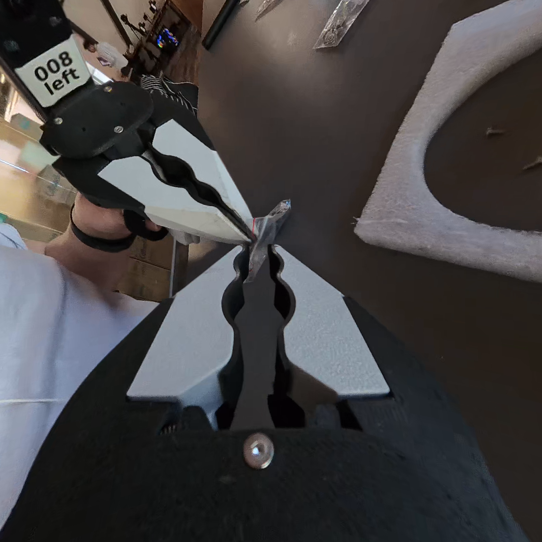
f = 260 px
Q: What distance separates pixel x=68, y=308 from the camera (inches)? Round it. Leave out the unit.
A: 8
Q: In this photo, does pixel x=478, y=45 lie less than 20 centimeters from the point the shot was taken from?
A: yes
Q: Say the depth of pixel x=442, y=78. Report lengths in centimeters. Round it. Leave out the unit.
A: 13
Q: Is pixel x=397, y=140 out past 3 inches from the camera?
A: yes
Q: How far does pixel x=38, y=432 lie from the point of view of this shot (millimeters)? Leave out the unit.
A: 144
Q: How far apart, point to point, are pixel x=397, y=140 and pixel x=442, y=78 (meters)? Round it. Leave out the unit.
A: 0.03
